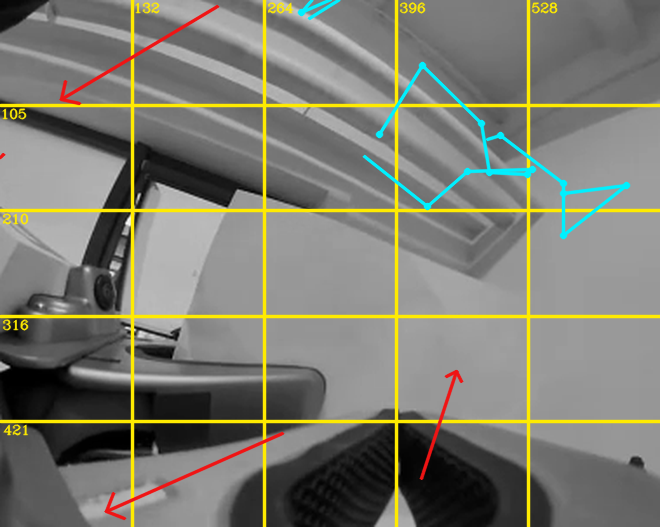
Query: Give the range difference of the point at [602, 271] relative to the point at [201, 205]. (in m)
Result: Around -0.67 m, I think.
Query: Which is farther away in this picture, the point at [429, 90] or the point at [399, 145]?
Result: The point at [429, 90] is the farther one.
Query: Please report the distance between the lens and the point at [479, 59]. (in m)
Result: Depth: 1.68 m.
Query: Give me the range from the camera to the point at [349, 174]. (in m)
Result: The point at [349, 174] sits about 1.39 m away.
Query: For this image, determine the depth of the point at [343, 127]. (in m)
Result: Approximately 1.24 m.
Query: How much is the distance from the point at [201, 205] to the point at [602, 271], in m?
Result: About 2.12 m apart.
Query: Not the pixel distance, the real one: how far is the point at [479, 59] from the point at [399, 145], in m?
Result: Just about 1.53 m.
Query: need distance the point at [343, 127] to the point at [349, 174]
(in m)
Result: It's about 0.25 m.
